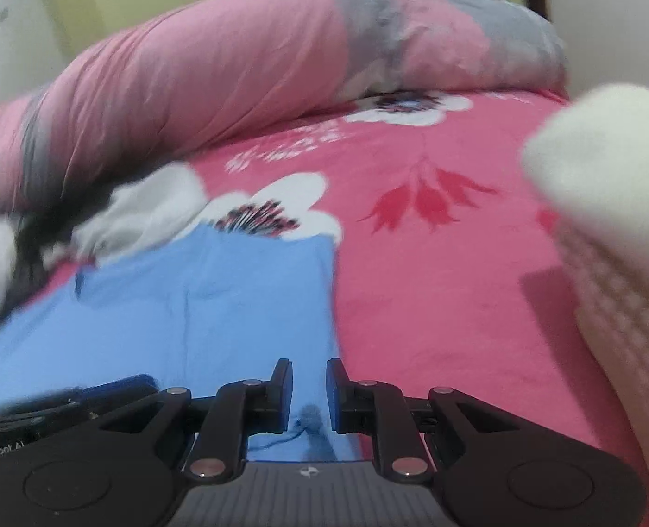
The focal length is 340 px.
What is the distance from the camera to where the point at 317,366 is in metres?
0.203

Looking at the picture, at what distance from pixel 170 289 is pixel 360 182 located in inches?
9.02

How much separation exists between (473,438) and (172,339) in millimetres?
241

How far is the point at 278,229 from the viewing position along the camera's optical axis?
1.131 ft

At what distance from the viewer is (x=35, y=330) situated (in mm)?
311

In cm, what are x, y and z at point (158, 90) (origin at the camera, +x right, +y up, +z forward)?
(-25.3, 27.4, 44.7)

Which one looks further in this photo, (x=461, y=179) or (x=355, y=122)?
(x=355, y=122)

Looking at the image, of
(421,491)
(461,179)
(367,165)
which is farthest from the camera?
(367,165)

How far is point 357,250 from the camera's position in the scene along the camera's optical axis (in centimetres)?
29.5

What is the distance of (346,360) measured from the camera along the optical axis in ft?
0.698

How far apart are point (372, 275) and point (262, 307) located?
0.287 feet

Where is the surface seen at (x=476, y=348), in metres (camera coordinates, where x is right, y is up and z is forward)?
(0.095, -0.051, 0.197)

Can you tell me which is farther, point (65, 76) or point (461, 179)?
point (65, 76)

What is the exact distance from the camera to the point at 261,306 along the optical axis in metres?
0.253

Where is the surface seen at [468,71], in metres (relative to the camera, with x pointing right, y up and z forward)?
(0.269, 0.363, 0.538)

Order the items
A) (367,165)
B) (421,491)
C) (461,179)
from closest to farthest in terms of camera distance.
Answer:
(421,491) → (461,179) → (367,165)

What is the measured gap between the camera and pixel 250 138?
1.799ft

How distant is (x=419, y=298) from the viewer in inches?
9.42

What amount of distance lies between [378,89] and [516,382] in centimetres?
55.8

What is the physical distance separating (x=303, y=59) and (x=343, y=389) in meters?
0.514

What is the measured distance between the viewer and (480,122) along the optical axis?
18.01 inches

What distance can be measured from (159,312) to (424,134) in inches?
15.74

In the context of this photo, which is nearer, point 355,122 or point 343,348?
point 343,348
